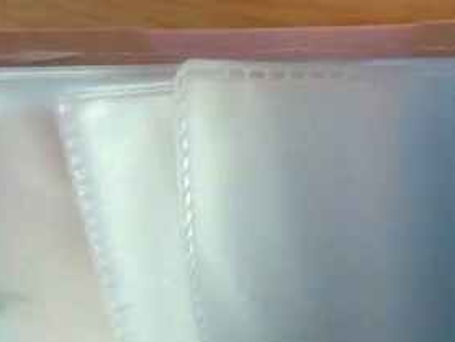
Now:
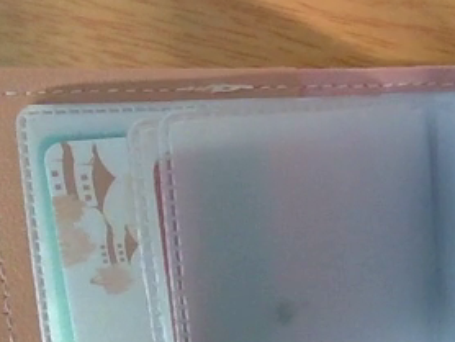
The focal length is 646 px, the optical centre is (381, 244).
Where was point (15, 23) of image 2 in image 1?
out of view
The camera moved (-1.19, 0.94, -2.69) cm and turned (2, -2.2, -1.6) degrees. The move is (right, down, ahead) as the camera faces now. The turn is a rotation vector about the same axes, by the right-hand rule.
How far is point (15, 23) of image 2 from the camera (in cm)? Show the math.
In image 1: out of view, so can't triangulate
Depth by eye: about 16.1 cm
